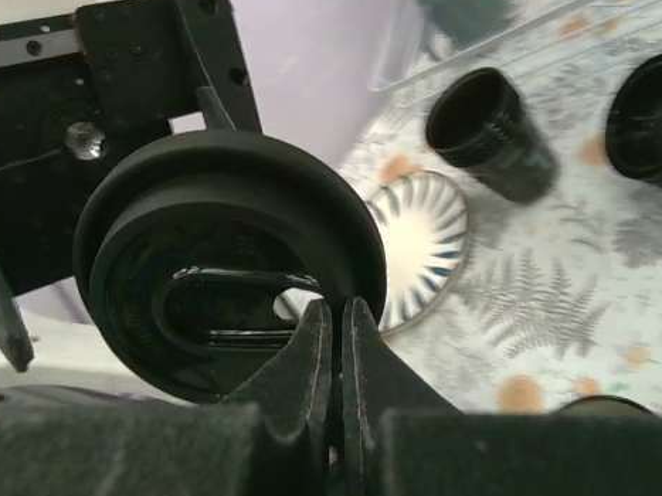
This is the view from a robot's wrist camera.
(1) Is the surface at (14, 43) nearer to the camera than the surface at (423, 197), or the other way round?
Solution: the surface at (14, 43)
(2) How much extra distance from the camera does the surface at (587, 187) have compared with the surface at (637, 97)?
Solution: approximately 8.9cm
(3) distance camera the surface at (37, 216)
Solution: approximately 22.3cm
